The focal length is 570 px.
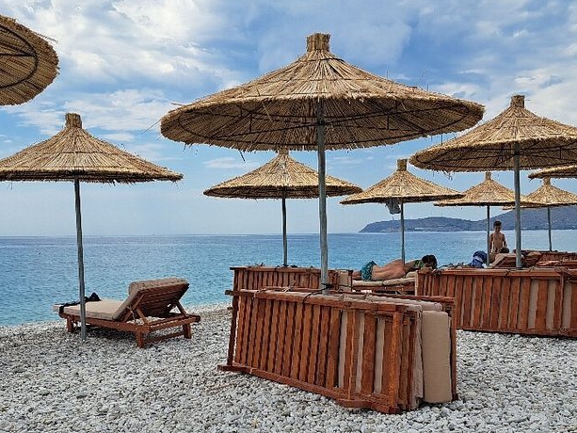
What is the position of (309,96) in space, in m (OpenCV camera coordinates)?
(0.17, -0.94, 4.56)

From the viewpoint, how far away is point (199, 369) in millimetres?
6141

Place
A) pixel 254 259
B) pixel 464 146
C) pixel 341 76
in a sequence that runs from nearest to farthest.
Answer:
pixel 341 76, pixel 464 146, pixel 254 259

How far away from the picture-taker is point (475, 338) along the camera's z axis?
24.4 ft

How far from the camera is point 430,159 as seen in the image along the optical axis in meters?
8.77

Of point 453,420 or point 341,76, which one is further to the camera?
point 341,76

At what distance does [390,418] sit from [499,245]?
491 inches

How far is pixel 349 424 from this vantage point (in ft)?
13.8

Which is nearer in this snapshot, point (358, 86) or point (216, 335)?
point (358, 86)

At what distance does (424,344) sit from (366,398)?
2.14 ft

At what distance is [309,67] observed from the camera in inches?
207

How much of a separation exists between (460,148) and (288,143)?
8.29 feet

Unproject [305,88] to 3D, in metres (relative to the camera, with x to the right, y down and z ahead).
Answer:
(0.14, -1.06, 4.80)

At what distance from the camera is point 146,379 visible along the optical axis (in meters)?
5.78

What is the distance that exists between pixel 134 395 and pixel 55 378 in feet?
4.21

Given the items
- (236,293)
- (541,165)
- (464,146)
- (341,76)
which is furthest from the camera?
(541,165)

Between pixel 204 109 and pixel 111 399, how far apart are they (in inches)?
107

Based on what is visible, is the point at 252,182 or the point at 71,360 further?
the point at 252,182

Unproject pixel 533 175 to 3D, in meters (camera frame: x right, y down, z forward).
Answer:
(5.68, -0.94, 13.21)

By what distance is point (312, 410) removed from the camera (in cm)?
454

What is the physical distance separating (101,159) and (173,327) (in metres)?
2.63

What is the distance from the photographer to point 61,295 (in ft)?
105

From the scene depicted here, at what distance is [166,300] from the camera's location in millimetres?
8147
